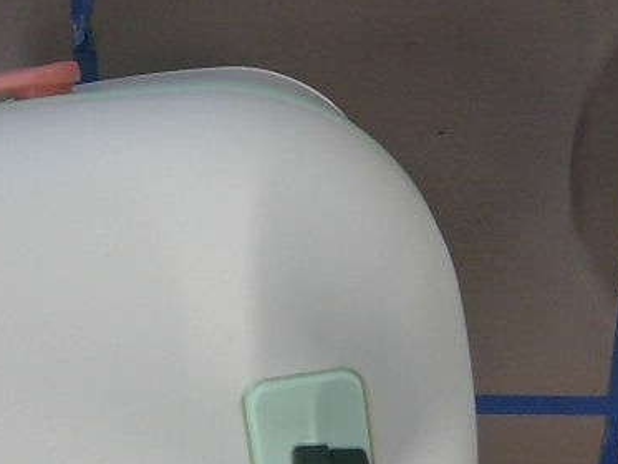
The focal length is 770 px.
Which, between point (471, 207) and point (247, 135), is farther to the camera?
point (471, 207)

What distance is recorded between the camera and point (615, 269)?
35.0cm

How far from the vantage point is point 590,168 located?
1.105 feet

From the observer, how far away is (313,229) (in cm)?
16.4

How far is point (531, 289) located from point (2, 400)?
0.250 meters

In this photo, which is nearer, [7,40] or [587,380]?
[7,40]

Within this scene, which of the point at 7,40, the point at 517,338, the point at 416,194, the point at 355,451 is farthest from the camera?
the point at 517,338

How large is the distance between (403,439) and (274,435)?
3.1cm

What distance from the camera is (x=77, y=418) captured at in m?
0.168

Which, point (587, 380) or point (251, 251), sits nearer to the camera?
point (251, 251)

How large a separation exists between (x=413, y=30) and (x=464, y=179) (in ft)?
0.224

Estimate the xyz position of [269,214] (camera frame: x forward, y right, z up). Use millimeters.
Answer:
(161, -8, 4)

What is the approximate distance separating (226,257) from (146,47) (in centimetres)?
18.3

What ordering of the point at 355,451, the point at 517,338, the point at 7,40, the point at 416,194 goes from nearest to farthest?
the point at 355,451 → the point at 416,194 → the point at 7,40 → the point at 517,338

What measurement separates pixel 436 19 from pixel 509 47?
33 mm

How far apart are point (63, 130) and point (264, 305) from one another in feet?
0.190

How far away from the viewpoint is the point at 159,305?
163mm

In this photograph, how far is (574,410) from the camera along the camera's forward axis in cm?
36.9

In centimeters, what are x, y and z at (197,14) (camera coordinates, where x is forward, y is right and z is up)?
(31.4, -4.6, 9.0)

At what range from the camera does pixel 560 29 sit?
0.320 meters

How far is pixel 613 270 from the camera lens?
0.350 metres

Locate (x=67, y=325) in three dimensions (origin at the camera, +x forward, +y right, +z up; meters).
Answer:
(0.164, -0.052, -0.020)

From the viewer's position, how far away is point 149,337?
164mm
